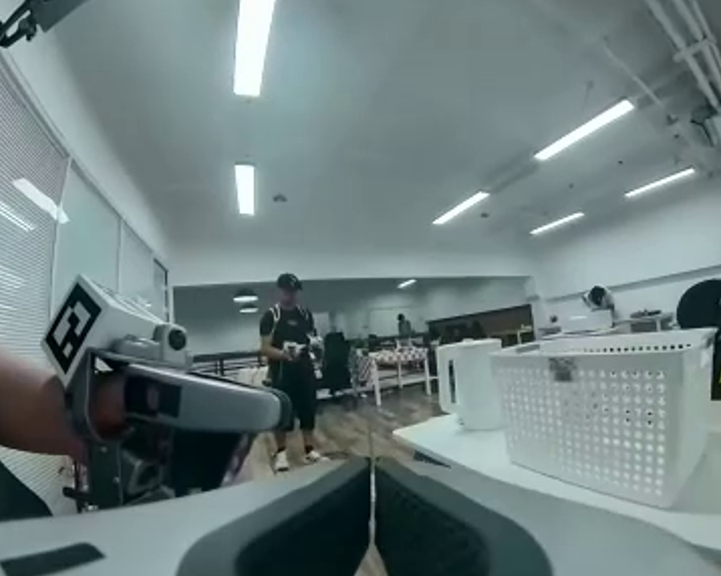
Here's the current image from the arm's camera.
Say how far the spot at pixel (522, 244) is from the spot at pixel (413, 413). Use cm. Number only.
459.9
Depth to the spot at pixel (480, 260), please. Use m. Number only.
5.973
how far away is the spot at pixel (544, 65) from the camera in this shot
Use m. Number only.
2.645
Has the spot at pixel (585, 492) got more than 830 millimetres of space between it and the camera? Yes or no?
No.
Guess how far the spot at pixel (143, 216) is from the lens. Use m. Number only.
3.523
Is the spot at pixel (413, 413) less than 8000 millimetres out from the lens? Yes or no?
Yes.
